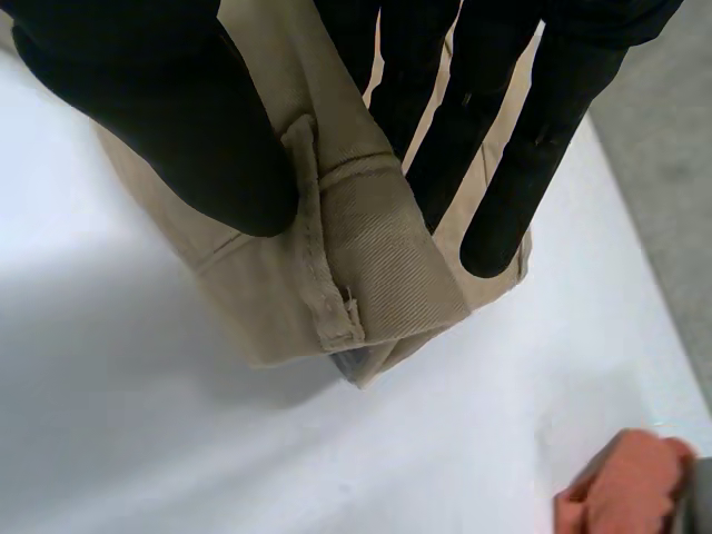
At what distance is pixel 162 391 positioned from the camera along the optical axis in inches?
8.31

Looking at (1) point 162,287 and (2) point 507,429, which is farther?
(2) point 507,429

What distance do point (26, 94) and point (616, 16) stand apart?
0.252 metres

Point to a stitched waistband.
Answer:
(378, 268)

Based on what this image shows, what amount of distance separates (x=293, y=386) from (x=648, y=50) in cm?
64.8

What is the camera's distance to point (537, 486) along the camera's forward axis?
339 mm

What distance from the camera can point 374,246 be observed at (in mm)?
103

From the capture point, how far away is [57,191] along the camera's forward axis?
0.690 feet

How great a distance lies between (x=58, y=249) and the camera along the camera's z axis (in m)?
0.204

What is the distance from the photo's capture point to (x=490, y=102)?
128mm

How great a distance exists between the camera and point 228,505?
0.695ft

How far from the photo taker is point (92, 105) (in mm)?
69

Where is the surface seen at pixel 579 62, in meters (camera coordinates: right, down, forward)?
(0.054, -0.047, 0.103)

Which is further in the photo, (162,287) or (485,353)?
(485,353)

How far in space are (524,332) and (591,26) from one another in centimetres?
32.9

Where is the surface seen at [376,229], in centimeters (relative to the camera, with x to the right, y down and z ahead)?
(0.6, -0.8, 10.2)

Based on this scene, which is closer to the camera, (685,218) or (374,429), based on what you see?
(374,429)

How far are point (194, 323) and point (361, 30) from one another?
0.551 feet
